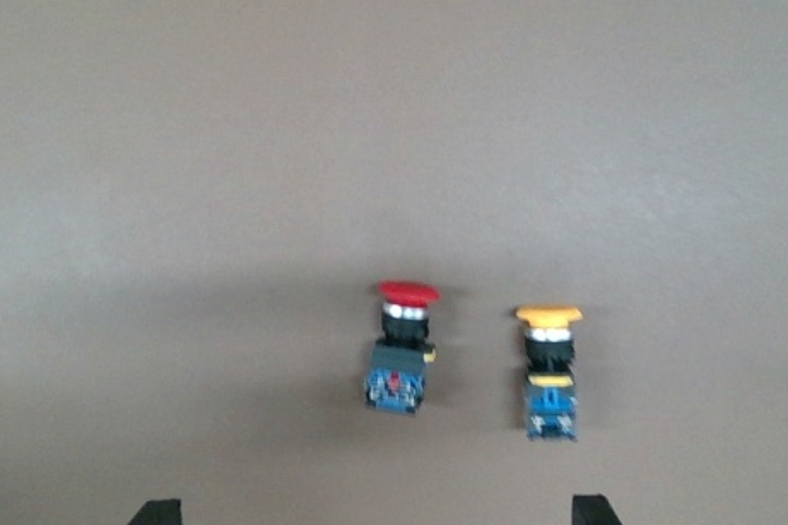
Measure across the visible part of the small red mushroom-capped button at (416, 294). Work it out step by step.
Physical size ≈ 3.5 cm
Opposite edges: (381, 291), (439, 297)
Size in the image = √((439 - 381)² + (297 - 291)²) = 58 px
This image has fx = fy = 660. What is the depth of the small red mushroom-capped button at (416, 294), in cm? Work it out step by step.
Depth = focal length · physical size / size in the image = 660 · 3.5 / 58 = 39.8 cm
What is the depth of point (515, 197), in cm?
41.8
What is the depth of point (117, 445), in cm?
45.6
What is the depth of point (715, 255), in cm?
40.7
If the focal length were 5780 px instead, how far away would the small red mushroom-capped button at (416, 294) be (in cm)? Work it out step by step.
Depth = focal length · physical size / size in the image = 5780 · 3.5 / 58 = 348.8 cm
